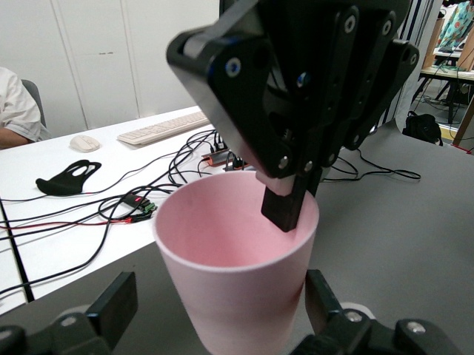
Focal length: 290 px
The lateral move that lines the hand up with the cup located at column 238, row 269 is 10 millimeters right.
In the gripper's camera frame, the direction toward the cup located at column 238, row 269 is up.
